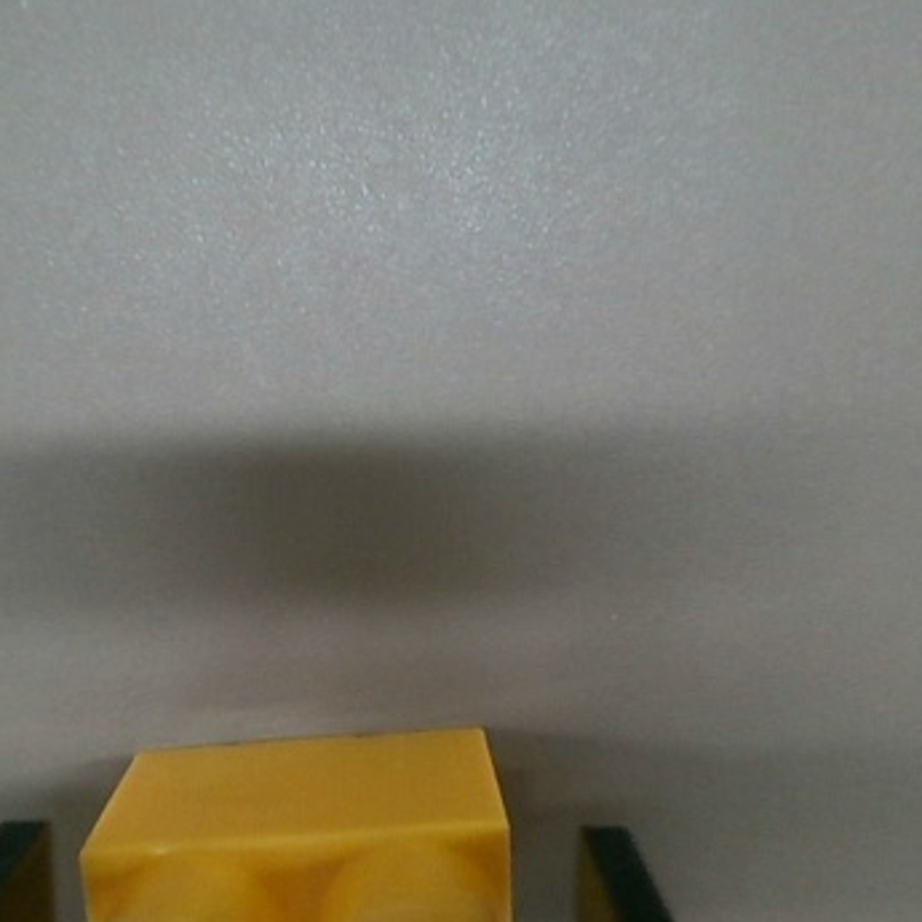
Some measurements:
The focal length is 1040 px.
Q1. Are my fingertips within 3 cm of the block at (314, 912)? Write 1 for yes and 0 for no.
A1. 1

